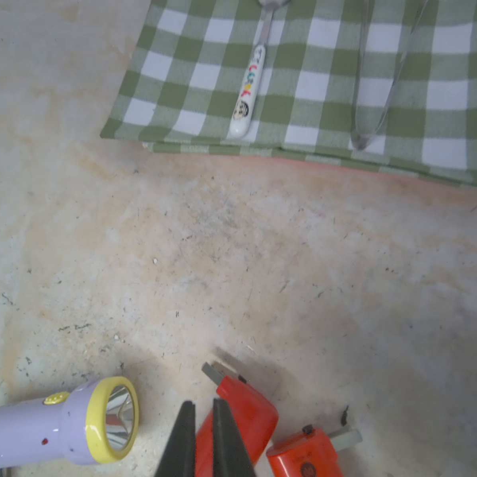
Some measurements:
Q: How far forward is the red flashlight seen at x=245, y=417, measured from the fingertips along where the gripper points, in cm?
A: 3.5
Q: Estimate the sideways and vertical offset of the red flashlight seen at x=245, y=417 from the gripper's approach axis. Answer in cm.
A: right by 2.2, down by 5.7
